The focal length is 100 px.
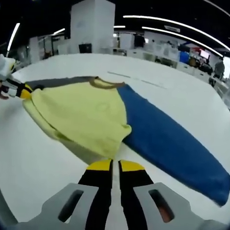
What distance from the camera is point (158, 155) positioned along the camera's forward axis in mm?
150

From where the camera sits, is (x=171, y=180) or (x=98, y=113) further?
(x=98, y=113)

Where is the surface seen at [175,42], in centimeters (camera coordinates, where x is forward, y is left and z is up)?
(395.7, -349.5, 420.6)

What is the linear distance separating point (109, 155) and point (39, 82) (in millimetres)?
482

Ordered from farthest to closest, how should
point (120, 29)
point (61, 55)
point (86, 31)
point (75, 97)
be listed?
point (120, 29)
point (86, 31)
point (61, 55)
point (75, 97)

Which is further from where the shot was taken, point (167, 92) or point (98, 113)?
point (167, 92)

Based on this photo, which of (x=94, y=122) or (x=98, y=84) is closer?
(x=94, y=122)

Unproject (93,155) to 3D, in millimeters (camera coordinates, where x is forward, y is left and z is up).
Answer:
(150, 34, -65)

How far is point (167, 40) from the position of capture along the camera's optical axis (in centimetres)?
416.8

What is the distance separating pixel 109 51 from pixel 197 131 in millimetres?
3017

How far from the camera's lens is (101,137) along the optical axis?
16.0 centimetres

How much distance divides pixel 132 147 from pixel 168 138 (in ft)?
0.250

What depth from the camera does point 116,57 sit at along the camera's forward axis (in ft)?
2.742

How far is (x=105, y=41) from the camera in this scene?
7.290 feet

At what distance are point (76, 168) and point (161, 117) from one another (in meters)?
0.207

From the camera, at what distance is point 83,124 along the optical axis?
0.186m

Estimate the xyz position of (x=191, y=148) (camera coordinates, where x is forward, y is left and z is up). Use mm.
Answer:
(155, -153, -68)

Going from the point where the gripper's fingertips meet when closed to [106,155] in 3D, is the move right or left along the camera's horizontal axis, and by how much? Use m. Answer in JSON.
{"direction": "left", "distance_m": 0.024}

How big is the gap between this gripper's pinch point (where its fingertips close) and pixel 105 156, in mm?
31

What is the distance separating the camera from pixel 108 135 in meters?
0.163

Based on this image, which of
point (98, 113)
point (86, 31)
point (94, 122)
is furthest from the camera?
point (86, 31)

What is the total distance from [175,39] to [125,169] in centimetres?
676.0

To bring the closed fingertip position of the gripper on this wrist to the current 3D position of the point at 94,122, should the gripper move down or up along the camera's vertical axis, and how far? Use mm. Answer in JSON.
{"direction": "up", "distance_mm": 41}

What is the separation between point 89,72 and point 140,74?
0.822 ft

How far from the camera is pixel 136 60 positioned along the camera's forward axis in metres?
0.806

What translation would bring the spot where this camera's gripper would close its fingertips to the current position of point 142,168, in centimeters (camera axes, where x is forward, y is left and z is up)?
(-4.0, -1.5, 0.4)

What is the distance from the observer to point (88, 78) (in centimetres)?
37.9
